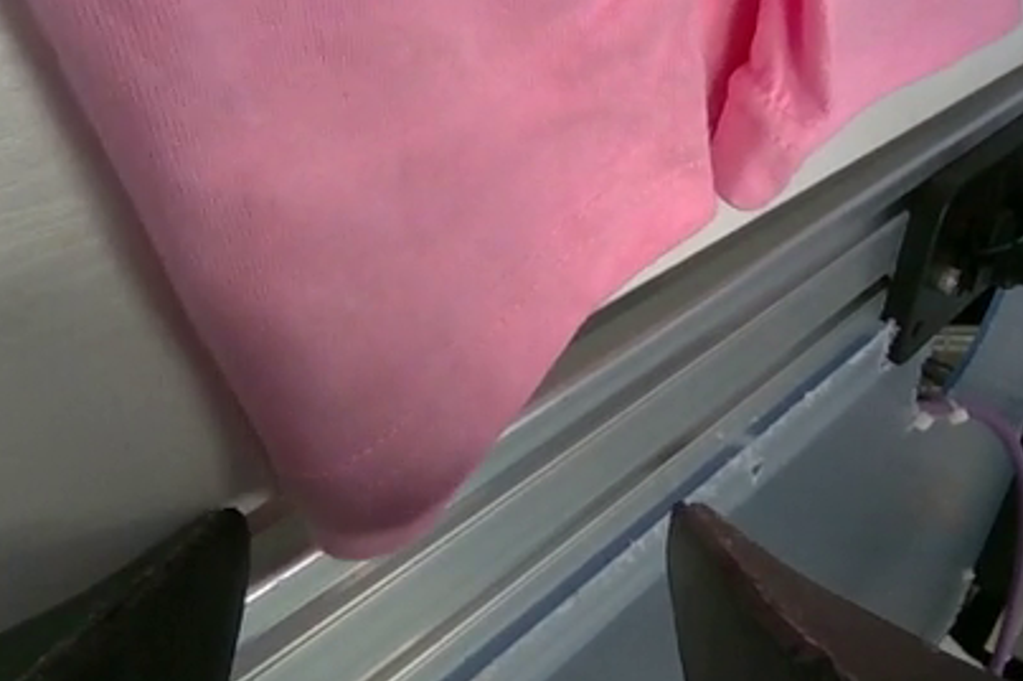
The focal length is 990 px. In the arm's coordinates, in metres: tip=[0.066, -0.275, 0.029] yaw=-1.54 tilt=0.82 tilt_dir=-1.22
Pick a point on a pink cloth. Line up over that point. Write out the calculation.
Pink cloth: at (425, 26)
Where the gripper would land: (416, 493)
Error right in the picture ≈ 0.011 m
Error up in the picture ≈ 0.068 m
Picture right, in the arm's axes = (cos(yaw), sin(yaw)) = (cos(-1.54), sin(-1.54)) = (0.031, -1.000)
Picture up, in the arm's axes = (-sin(yaw), cos(yaw)) = (1.000, 0.031)
Move = error right × picture right + error up × picture up = 0.011 × (0.031, -1.000) + 0.068 × (1.000, 0.031) = (0.068, -0.009) m
Target = tip + move = (0.066, -0.275) + (0.068, -0.009) = (0.134, -0.284) m
Distance to move = √(0.068² + (-0.009)²) = 0.069 m
Lined up already (within 0.02 m)? 0.069 ≥ 0.02, so no
